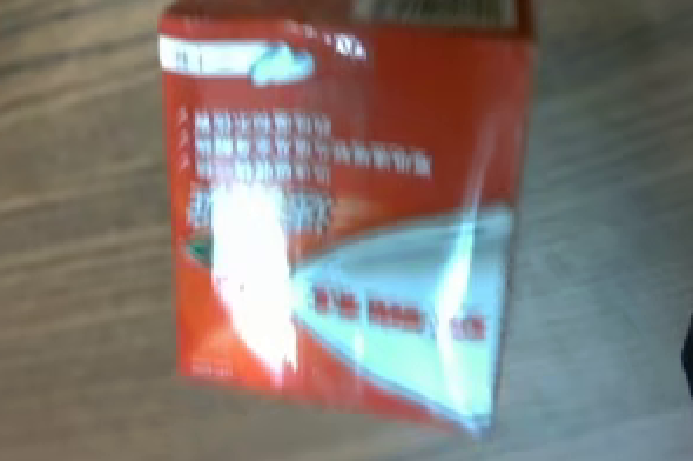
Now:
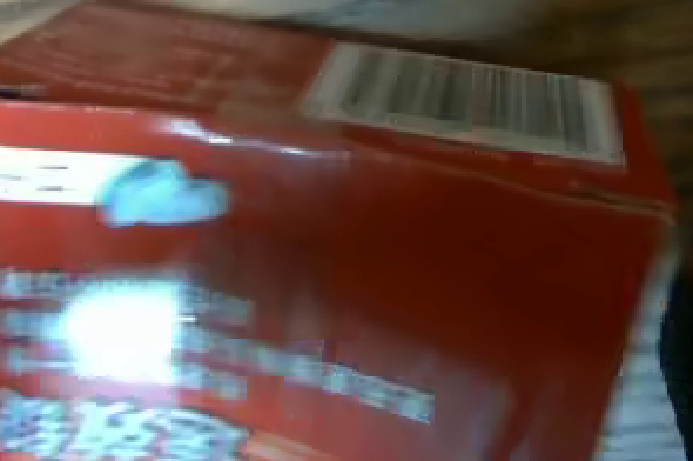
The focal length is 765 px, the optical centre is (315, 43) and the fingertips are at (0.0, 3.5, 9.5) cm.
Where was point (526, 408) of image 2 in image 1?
[478, 157]
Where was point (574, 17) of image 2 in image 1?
out of view
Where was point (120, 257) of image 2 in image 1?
[260, 102]
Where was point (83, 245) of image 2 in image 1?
[240, 98]
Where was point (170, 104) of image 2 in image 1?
[282, 15]
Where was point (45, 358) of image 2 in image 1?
[220, 168]
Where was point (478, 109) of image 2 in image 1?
[442, 9]
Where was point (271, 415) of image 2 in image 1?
[345, 185]
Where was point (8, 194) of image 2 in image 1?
[198, 72]
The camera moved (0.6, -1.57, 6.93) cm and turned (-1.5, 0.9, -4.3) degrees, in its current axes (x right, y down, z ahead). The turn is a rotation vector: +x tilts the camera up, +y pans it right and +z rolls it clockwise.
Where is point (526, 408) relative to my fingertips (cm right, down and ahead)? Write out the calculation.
In image 1: (478, 157)
Lens distortion: small
With the camera's turn undone = (478, 157) rotated by (1.5, -0.9, 4.3) degrees = (457, 148)
Parallax in y = 148 - 408 = -260 px
Pixels from centre = 148 - 43 = 105 px
Depth = (focal length × move down - pixels from centre × move ahead) / parallax = (765 × (-1.57) - 105 × 6.93) / (-260) = (-1201.05 - 727.65) / (-260) = -1928.7 / (-260) = 7.4 cm
Right of the camera = (x - centre x) × depth / focal length = (526 - 315) × 7.4 / 765 = 2.0 cm
Down from the camera = (y - centre y) × depth / focal length = (408 - 43) × 7.4 / 765 = 3.5 cm
Offset = (right, down, depth) - fingertips = (2.0, 3.5, 7.4) - (0.0, 3.5, 9.5) = (2.0, 0.0, -2.1) cm
Would the fingertips close on that exact spot? maybe
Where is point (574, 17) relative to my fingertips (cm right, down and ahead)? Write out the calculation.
In image 1: out of view, so can't triangulate
Depth ≈ 9.2 cm
Right of the camera = (x - centre x) × depth / focal length = (574 - 315) × 9.2 / 765 = 3.1 cm
Down from the camera = (y - centre y) × depth / focal length = (17 - 43) × 9.2 / 765 = -0.3 cm
Offset = (right, down, depth) - fingertips = (3.1, -0.3, 9.2) - (0.0, 3.5, 9.5) = (3.1, -3.8, -0.3) cm
Would the fingertips close on that exact spot? no
